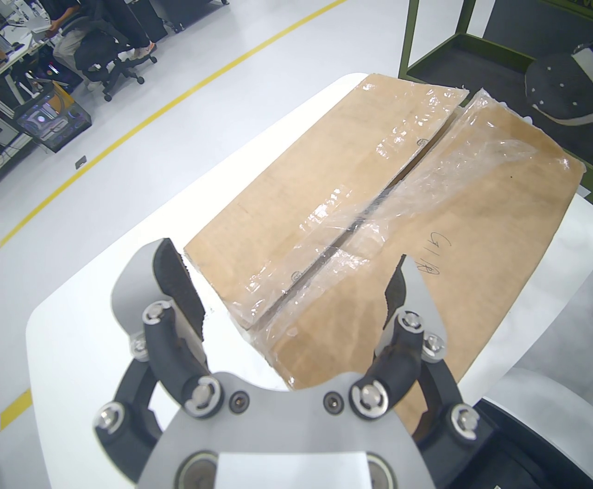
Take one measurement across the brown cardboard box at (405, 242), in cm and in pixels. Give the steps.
True size ≈ 24.8 cm
Edges: (303, 135), (491, 333)
Size in the image = √((491 - 303)² + (333 - 135)²) = 273 px
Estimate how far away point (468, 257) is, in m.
0.166
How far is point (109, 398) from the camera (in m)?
0.346
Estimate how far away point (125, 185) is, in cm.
150.1
